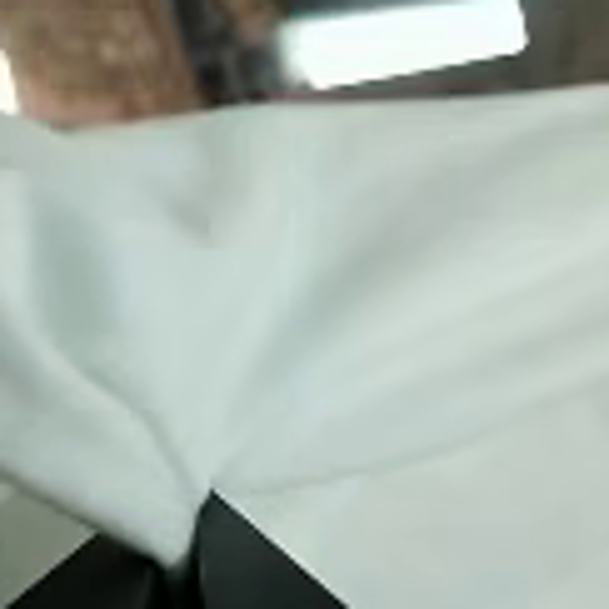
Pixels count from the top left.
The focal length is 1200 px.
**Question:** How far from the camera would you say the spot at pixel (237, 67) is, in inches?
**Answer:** Approximately 13.9 inches

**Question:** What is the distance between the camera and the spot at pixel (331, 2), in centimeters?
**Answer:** Approximately 38.6 centimeters

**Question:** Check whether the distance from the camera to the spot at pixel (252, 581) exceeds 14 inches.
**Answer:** No

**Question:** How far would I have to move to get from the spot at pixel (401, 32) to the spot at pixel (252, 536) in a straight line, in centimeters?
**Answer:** Approximately 29.3 centimeters

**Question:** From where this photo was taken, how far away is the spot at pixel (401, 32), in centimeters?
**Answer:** Approximately 41.3 centimeters

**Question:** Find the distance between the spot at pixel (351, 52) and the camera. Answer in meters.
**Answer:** Approximately 0.392 meters

